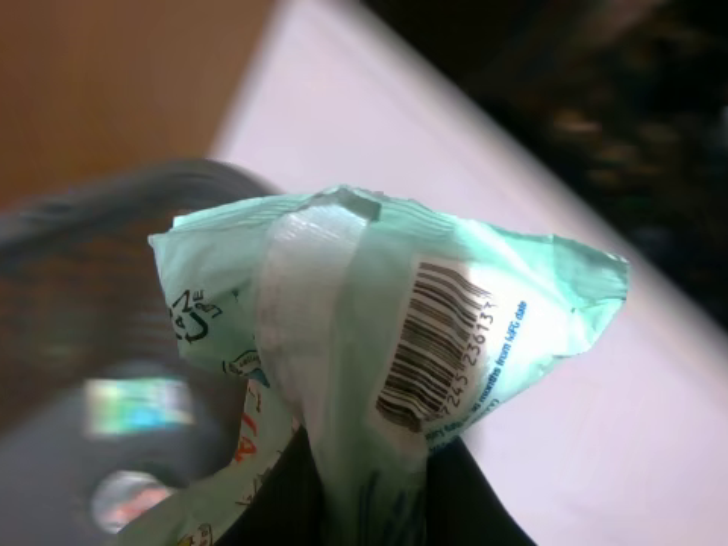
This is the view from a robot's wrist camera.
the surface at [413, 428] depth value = 7.8 centimetres
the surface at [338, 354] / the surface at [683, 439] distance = 53.7 centimetres
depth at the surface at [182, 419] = 49.2 centimetres
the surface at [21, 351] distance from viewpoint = 34.0 centimetres
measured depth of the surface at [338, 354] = 7.9 centimetres
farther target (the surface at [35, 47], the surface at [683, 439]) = the surface at [683, 439]
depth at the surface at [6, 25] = 34.0 centimetres
